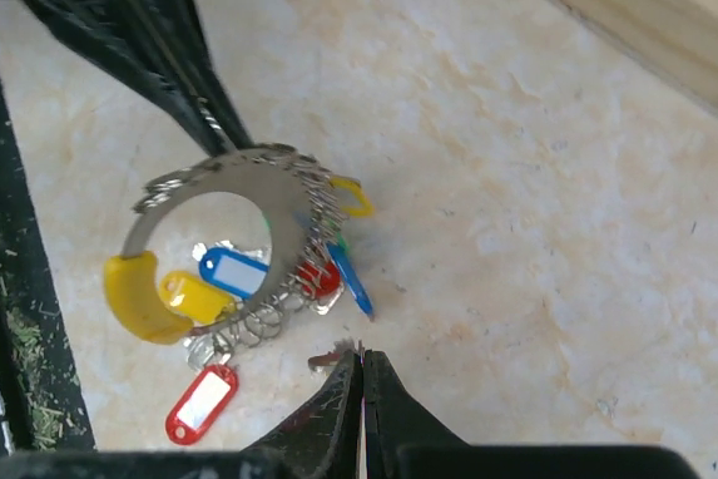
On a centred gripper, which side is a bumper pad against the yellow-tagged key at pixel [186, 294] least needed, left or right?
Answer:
Right.
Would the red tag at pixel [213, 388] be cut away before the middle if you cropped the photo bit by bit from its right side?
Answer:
No.
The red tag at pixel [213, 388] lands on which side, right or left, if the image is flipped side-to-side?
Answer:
Right.
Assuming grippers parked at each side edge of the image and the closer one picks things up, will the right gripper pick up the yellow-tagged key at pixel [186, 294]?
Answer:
No.
